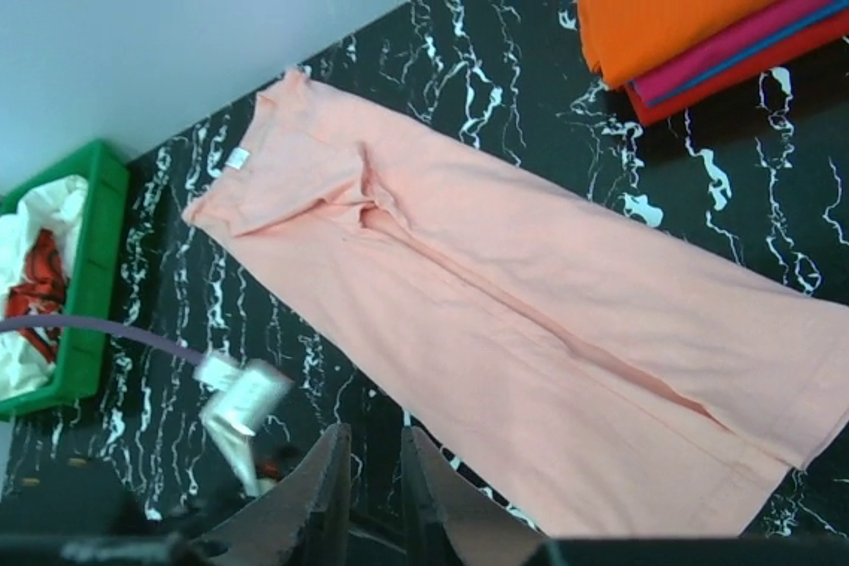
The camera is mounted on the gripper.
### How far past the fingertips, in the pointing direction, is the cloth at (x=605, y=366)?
About 7.3 in.

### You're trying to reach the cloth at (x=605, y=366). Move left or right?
Right.

